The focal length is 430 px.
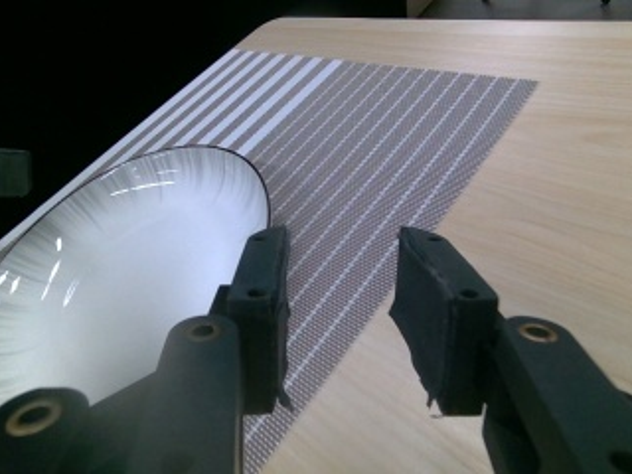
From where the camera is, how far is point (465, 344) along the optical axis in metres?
0.077

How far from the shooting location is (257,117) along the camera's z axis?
33.3cm

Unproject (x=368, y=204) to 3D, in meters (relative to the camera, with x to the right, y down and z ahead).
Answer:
(0.029, -0.018, 0.236)

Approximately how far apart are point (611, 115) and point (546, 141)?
3.5cm

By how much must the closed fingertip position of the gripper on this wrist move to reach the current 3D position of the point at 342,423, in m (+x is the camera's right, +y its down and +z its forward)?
(0.004, 0.066, 0.053)

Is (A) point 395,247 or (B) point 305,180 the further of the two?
(B) point 305,180

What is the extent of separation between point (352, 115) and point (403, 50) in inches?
3.19

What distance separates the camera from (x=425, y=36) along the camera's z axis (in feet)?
1.090

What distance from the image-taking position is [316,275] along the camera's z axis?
0.216 m

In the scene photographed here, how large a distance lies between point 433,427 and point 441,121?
0.584 feet

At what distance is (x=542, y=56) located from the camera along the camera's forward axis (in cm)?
27.3

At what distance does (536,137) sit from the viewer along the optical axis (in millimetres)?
230

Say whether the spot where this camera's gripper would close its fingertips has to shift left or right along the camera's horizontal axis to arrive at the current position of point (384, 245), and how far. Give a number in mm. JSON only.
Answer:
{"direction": "right", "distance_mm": 28}

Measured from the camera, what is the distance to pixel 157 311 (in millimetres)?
229

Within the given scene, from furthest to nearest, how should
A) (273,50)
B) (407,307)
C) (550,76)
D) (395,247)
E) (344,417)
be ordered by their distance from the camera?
1. (273,50)
2. (550,76)
3. (395,247)
4. (344,417)
5. (407,307)

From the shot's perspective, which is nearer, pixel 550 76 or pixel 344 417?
pixel 344 417

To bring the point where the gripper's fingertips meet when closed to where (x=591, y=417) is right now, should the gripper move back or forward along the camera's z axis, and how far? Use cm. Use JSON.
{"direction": "back", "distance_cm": 5.8}

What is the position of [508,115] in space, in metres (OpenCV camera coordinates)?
(0.110, -0.070, 0.247)

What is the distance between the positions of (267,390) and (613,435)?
0.173 feet

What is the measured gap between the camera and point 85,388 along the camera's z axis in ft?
0.685

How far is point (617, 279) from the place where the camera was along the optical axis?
0.555 feet

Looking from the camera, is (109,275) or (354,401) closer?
(354,401)

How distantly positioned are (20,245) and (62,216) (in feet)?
0.100

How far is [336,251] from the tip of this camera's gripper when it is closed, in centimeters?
10.9

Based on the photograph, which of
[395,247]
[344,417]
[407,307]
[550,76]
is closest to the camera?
[407,307]

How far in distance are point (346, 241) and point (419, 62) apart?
168 mm

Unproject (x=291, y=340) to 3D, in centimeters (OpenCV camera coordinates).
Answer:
(-1.1, 4.7, 19.6)
